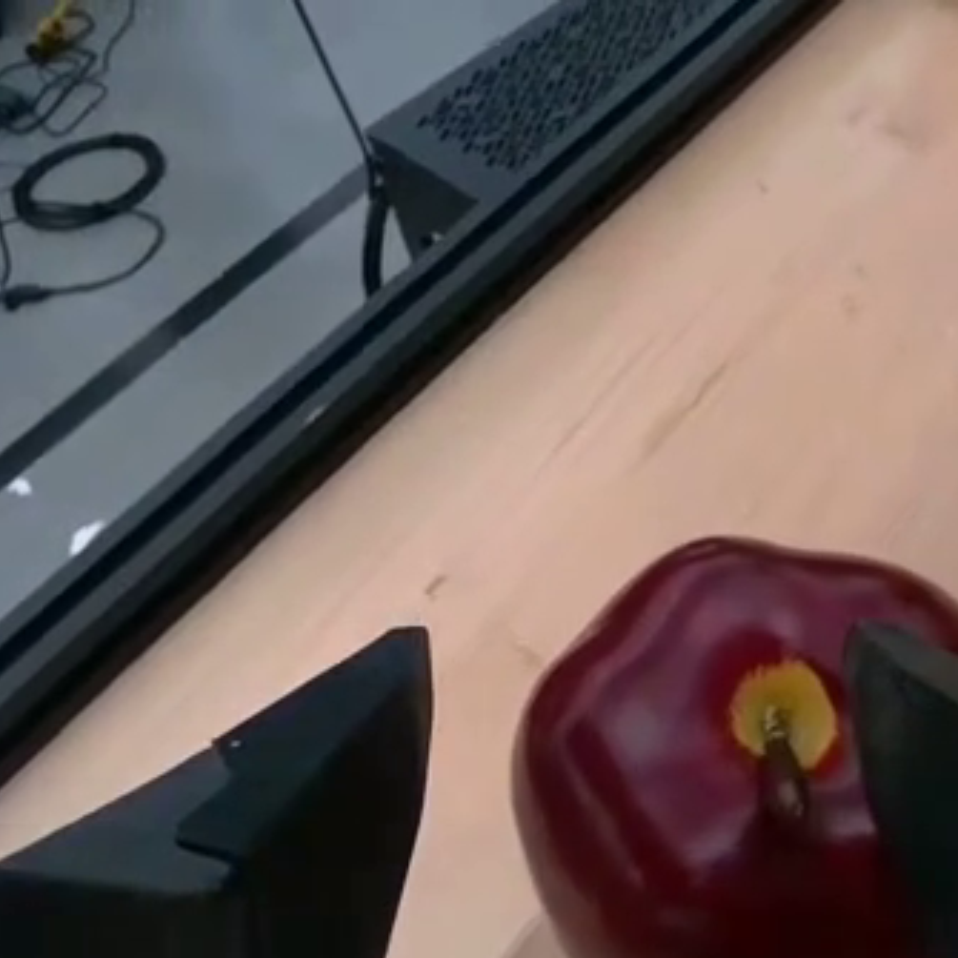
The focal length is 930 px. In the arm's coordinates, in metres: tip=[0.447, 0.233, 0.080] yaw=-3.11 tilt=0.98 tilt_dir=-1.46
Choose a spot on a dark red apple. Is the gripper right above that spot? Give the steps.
Dark red apple: at (690, 816)
Where the gripper would land: (640, 702)
Gap right in the picture ≈ 0.006 m
Gap up in the picture ≈ -0.014 m
Picture right, in the arm's axes = (cos(yaw), sin(yaw)) = (cos(-3.11), sin(-3.11)) = (-1.000, -0.032)
Picture up, in the arm's axes = (-sin(yaw), cos(yaw)) = (0.032, -1.000)
Move = gap right · picture right + gap up · picture up = 0.006 · (-1.000, -0.032) + (-0.014) · (0.032, -1.000) = (-0.006, 0.014) m
Goal = tip + move = (0.447, 0.233) + (-0.006, 0.014) = (0.441, 0.247) m
Distance to move = √((-0.006)² + 0.014²) = 0.015 m
Lined up (within 0.02 m)? 0.015 < 0.02, so yes
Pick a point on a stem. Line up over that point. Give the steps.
Stem: at (782, 750)
Where the gripper would land: (640, 702)
Gap right in the picture ≈ 0.016 m
Gap up in the picture ≈ -0.009 m
Picture right, in the arm's axes = (cos(yaw), sin(yaw)) = (cos(-3.11), sin(-3.11)) = (-1.000, -0.032)
Picture up, in the arm's axes = (-sin(yaw), cos(yaw)) = (0.032, -1.000)
Move = gap right · picture right + gap up · picture up = 0.016 · (-1.000, -0.032) + (-0.009) · (0.032, -1.000) = (-0.016, 0.008) m
Goal = tip + move = (0.447, 0.233) + (-0.016, 0.008) = (0.431, 0.241) m
Distance to move = √((-0.016)² + 0.008²) = 0.018 m
Lined up before the move (within 0.02 m)? 0.018 < 0.02, so yes
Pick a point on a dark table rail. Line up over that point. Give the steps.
Dark table rail: at (204, 516)
Where the gripper would land: (640, 702)
Gap right in the picture ≈ -0.098 m
Gap up in the picture ≈ 0.077 m
Picture right, in the arm's axes = (cos(yaw), sin(yaw)) = (cos(-3.11), sin(-3.11)) = (-1.000, -0.032)
Picture up, in the arm's axes = (-sin(yaw), cos(yaw)) = (0.032, -1.000)
Move = gap right · picture right + gap up · picture up = -0.098 · (-1.000, -0.032) + 0.077 · (0.032, -1.000) = (0.100, -0.074) m
Goal = tip + move = (0.447, 0.233) + (0.100, -0.074) = (0.547, 0.159) m
Distance to move = √(0.100² + (-0.074)²) = 0.124 m
Lined up before the move (within 0.02 m)? 0.124 ≥ 0.02, so no
